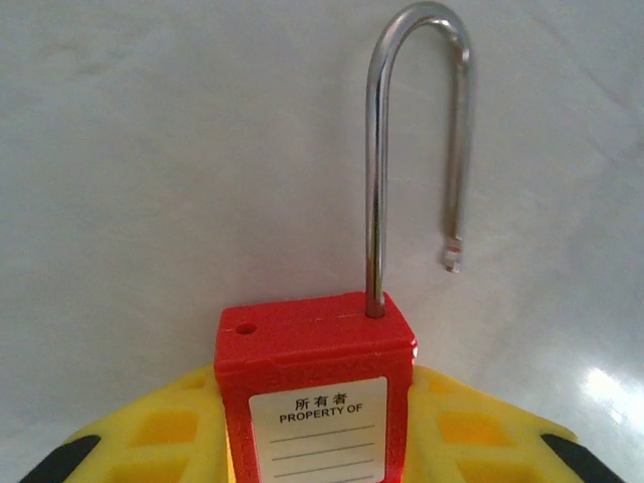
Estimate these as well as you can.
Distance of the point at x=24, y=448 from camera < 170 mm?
yes
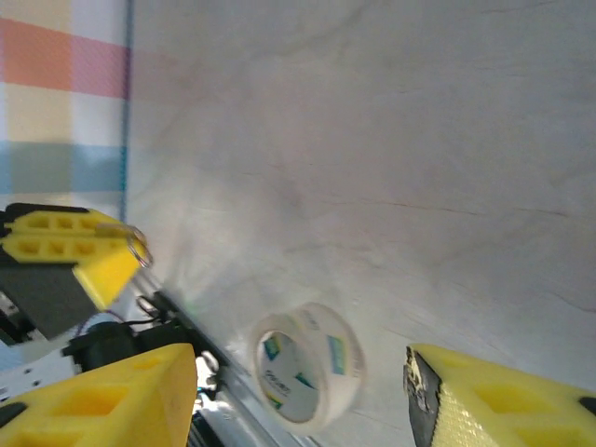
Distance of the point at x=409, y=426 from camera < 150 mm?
no
